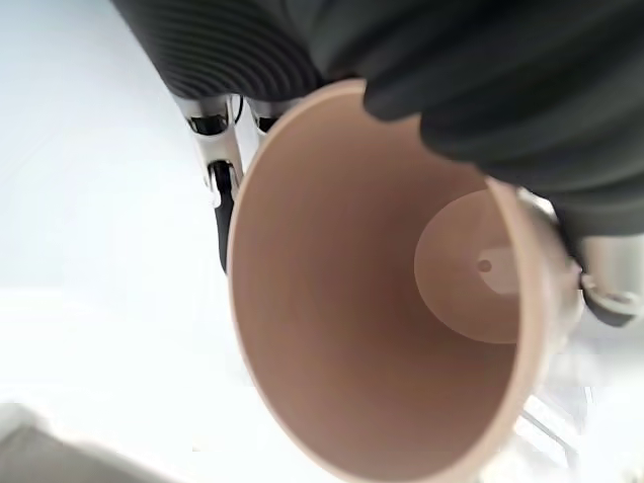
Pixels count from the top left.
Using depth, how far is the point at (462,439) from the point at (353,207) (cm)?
9.2 cm
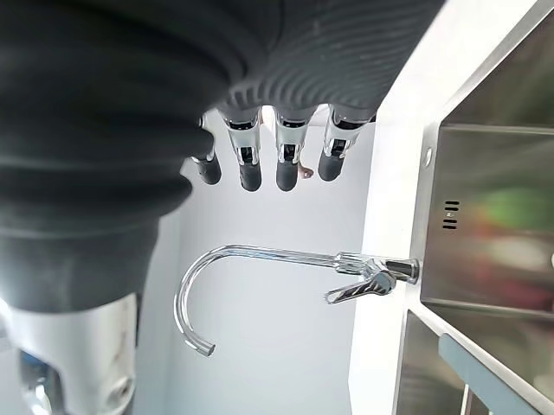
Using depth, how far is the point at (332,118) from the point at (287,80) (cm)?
5.7 cm
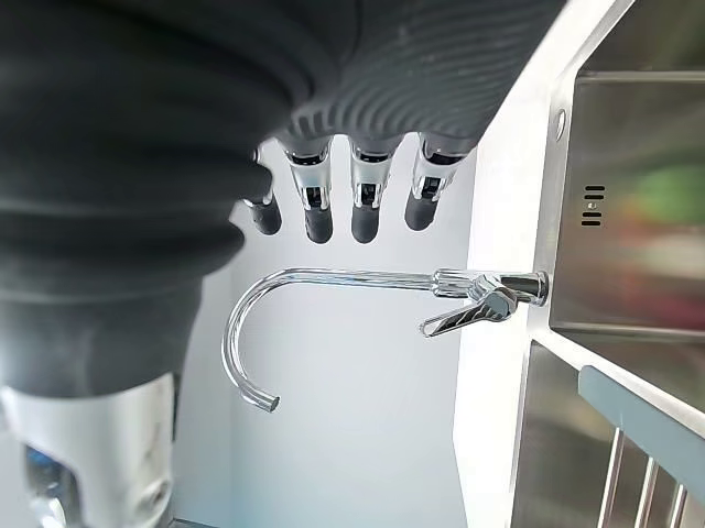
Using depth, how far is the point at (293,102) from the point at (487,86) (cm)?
4.3 cm
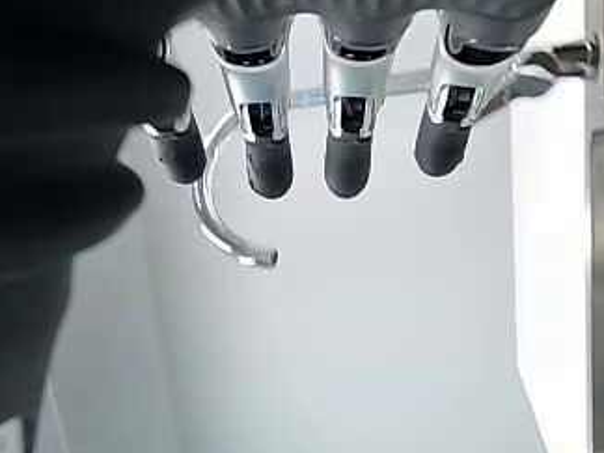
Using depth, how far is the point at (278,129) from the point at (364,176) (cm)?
5.1 cm
